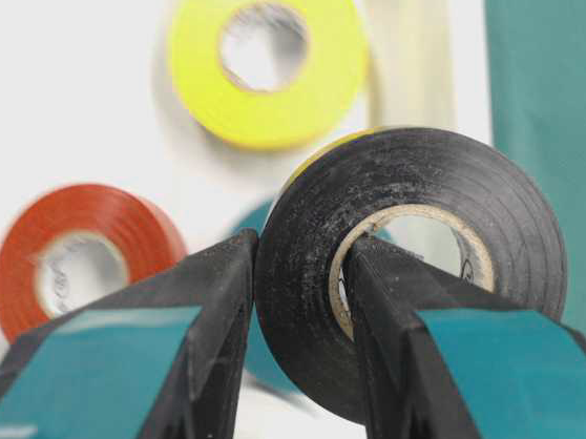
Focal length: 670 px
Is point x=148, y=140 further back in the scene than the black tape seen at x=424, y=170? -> Yes
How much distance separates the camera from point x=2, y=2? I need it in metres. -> 0.281 metres
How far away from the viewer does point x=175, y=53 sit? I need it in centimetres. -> 24.5 centimetres
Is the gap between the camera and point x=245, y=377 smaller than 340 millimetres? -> Yes
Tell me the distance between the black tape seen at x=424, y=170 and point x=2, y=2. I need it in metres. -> 0.224 metres
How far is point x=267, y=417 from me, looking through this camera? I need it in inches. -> 9.1 inches
